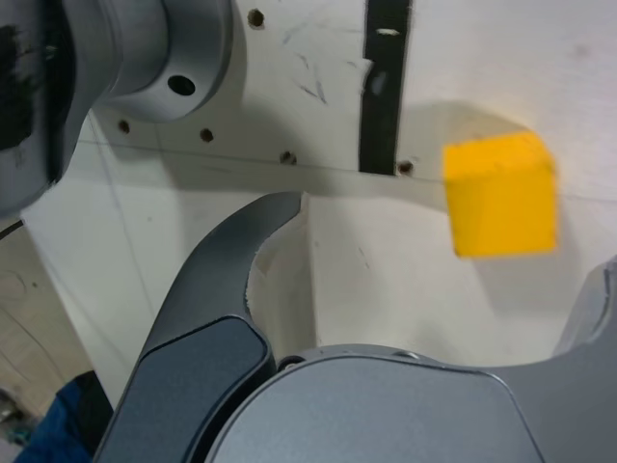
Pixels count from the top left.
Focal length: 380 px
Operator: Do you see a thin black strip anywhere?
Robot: Yes
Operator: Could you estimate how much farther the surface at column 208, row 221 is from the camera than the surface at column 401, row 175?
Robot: 5.7cm
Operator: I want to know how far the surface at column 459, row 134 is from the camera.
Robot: 18.1cm
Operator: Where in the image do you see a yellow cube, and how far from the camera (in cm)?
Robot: column 500, row 193, 14.9cm
